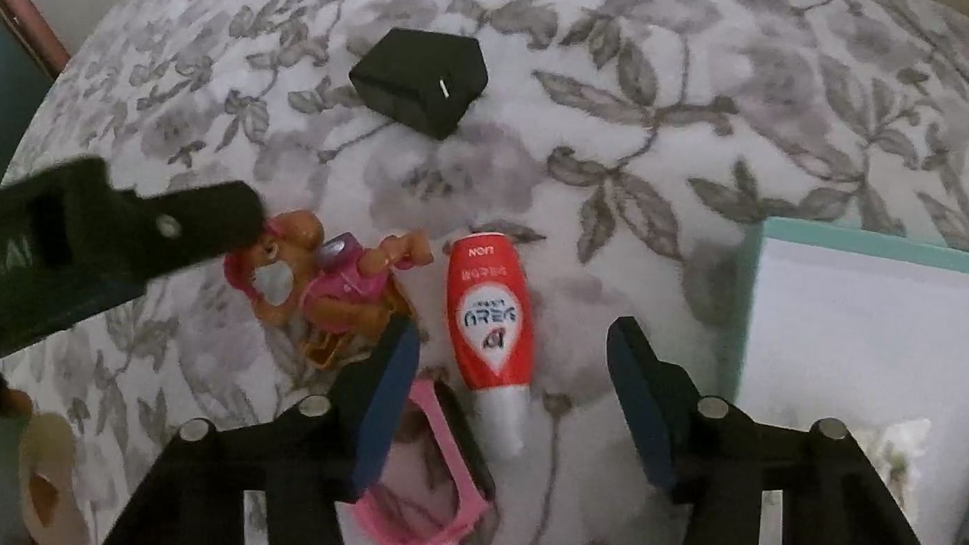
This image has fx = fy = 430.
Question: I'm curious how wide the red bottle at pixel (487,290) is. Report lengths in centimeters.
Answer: ~2.6 centimeters

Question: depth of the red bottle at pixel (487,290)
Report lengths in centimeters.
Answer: ~13.9 centimeters

